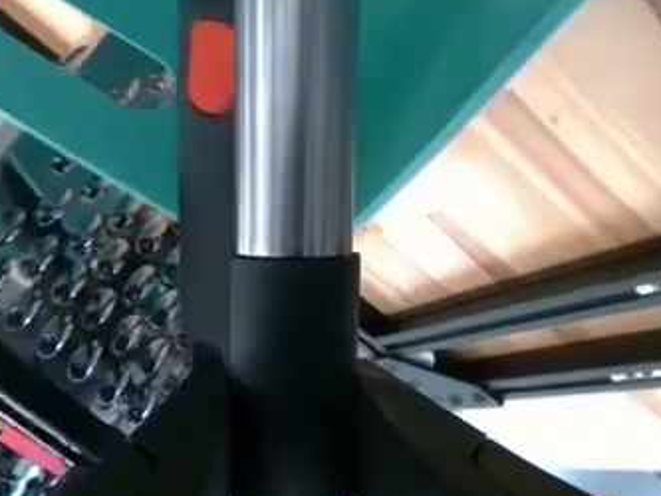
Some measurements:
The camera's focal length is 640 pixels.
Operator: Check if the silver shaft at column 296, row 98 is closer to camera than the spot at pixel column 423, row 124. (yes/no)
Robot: Yes.
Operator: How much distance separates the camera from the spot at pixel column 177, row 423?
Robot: Roughly 0.076 m.
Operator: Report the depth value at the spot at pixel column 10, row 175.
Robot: Roughly 0.199 m.
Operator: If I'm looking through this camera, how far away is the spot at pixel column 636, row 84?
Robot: Roughly 0.231 m.
